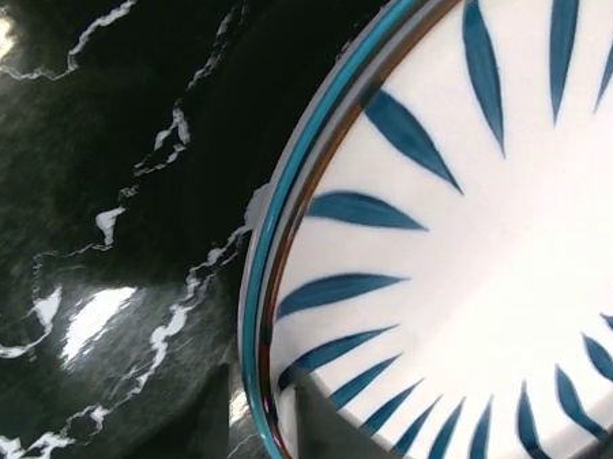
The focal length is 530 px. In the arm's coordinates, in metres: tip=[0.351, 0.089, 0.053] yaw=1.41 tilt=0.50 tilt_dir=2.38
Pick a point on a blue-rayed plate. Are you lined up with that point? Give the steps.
Blue-rayed plate: pixel (478, 256)
Going straight down, the gripper lands at: (266, 377)
Offset right in the picture ≈ 0.073 m
Offset up in the picture ≈ 0.026 m
Picture right, in the arm's axes = (cos(yaw), sin(yaw)) = (cos(1.41), sin(1.41)) = (0.160, 0.987)
Picture up, in the arm's axes = (-sin(yaw), cos(yaw)) = (-0.987, 0.160)
Move = offset right × picture right + offset up × picture up = 0.073 × (0.160, 0.987) + 0.026 × (-0.987, 0.160) = (-0.014, 0.076) m
Goal = tip + move = (0.351, 0.089) + (-0.014, 0.076) = (0.337, 0.165) m
Distance to move = √((-0.014)² + 0.076²) = 0.077 m
Lined up (within 0.02 m)? 0.077 ≥ 0.02, so no
